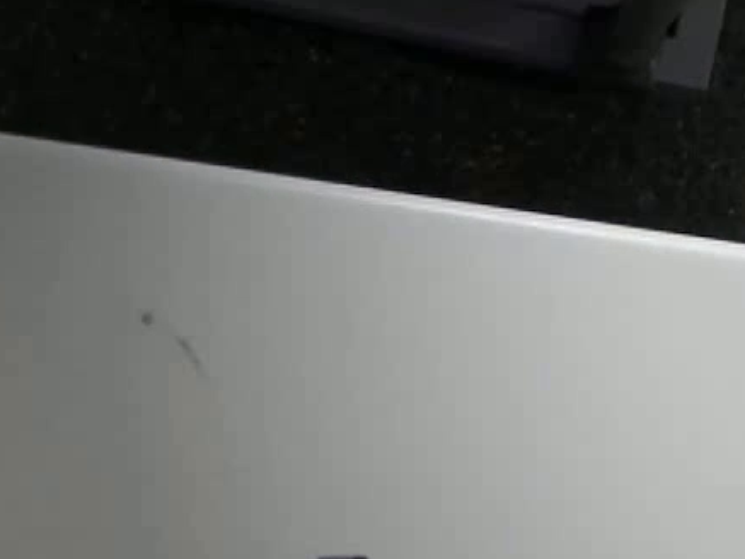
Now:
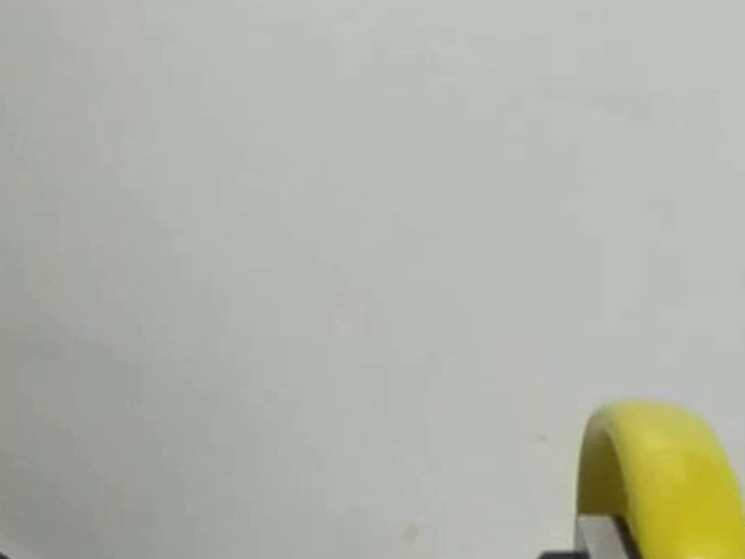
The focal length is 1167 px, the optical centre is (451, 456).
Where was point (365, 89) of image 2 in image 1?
out of view
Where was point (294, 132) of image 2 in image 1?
out of view
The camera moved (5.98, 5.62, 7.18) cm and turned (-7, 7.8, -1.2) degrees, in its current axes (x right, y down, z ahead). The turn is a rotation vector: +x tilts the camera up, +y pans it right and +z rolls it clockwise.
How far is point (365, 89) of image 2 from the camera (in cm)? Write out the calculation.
Match in image 1: out of view, so can't triangulate
Depth ~ 23.2 cm
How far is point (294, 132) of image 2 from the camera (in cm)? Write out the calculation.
Match in image 1: out of view, so can't triangulate
Depth ~ 23.2 cm
